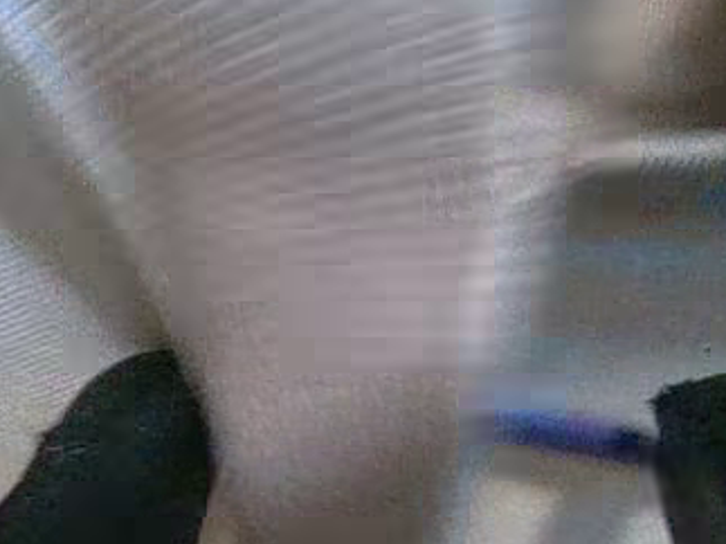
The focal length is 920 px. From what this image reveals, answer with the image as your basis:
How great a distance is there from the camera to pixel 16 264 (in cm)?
9.4

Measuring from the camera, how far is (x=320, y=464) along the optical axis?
8.3cm

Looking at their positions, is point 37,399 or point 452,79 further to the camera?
point 37,399

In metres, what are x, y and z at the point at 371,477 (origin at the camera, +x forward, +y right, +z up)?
(0.084, 0.001, -0.019)

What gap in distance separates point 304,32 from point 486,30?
0.049 ft

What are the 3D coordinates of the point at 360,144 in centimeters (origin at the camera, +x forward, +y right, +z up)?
(7.0, 0.0, 1.0)

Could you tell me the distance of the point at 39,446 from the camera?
74mm

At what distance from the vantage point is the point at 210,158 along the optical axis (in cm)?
6.8

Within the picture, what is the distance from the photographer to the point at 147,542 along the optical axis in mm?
73

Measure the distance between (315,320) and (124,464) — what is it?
0.020 meters

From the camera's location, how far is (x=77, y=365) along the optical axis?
3.94 inches

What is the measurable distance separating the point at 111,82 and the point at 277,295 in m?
0.022

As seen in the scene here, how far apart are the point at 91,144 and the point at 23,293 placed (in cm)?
3.4

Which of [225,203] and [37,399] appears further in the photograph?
[37,399]

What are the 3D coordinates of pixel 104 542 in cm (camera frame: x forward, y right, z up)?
(6.7, -1.9, -2.0)

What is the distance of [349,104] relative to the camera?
0.076 metres

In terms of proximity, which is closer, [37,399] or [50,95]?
[50,95]

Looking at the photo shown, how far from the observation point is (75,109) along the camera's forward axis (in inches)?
2.62

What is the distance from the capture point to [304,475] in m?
0.084
